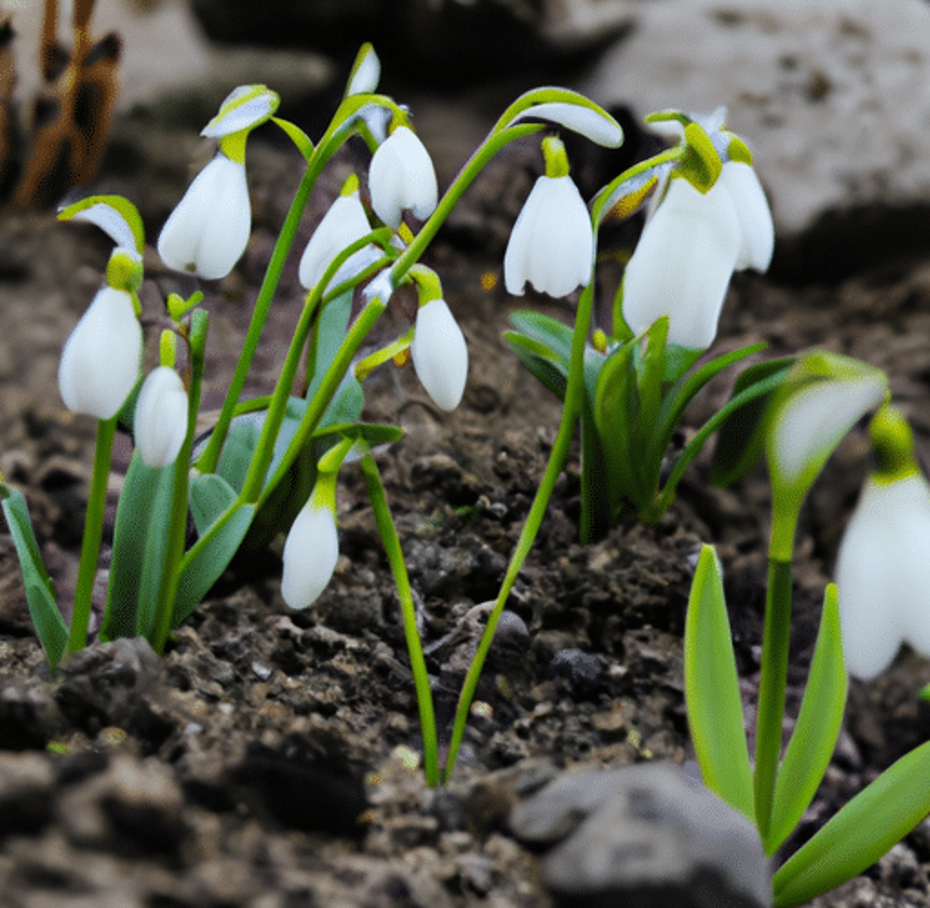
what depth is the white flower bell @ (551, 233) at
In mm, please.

215

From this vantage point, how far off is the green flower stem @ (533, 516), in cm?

23.9

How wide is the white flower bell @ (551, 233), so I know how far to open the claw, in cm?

1.3

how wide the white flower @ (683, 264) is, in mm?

15

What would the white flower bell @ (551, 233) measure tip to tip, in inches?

0.9

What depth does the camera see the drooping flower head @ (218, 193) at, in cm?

21.8

